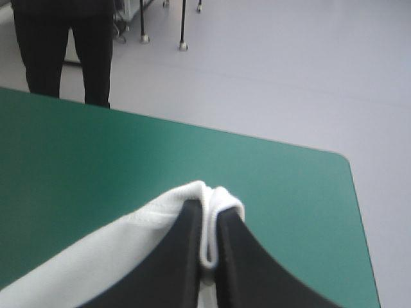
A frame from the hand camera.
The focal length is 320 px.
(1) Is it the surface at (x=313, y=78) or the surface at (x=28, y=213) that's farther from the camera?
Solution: Of the surface at (x=313, y=78) and the surface at (x=28, y=213), the more distant from the viewpoint is the surface at (x=313, y=78).
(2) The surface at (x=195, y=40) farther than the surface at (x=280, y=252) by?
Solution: The front-to-back separation from the surface at (x=280, y=252) back to the surface at (x=195, y=40) is 2.132 metres.
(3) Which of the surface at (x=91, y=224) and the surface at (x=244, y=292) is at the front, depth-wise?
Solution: Of the surface at (x=91, y=224) and the surface at (x=244, y=292), the lower depth value goes to the surface at (x=244, y=292).
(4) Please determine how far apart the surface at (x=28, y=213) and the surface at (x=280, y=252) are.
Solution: As the crow flies, the surface at (x=28, y=213) to the surface at (x=280, y=252) is 0.477 metres.
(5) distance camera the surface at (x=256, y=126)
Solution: From the lens, the surface at (x=256, y=126) is about 1.986 metres away.
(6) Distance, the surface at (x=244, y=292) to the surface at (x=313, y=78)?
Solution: The vector from the surface at (x=244, y=292) to the surface at (x=313, y=78) has a length of 2.618 metres.
